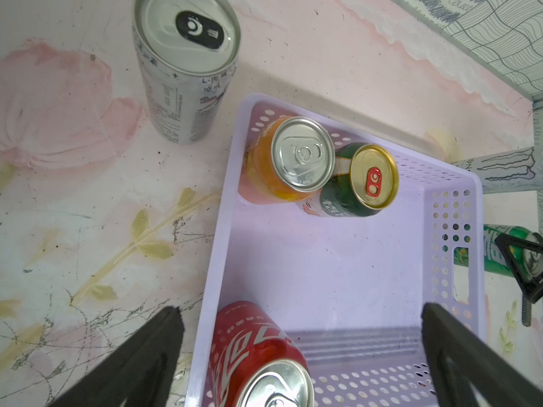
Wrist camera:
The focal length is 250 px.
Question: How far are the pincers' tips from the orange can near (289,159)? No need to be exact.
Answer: ~11 centimeters

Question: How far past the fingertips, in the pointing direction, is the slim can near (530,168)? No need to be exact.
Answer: ~24 centimeters

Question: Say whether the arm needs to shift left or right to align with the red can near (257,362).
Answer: left

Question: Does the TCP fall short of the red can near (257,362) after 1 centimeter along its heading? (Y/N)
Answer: Y

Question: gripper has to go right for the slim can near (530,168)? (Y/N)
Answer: Y

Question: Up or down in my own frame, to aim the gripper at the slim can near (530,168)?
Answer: down

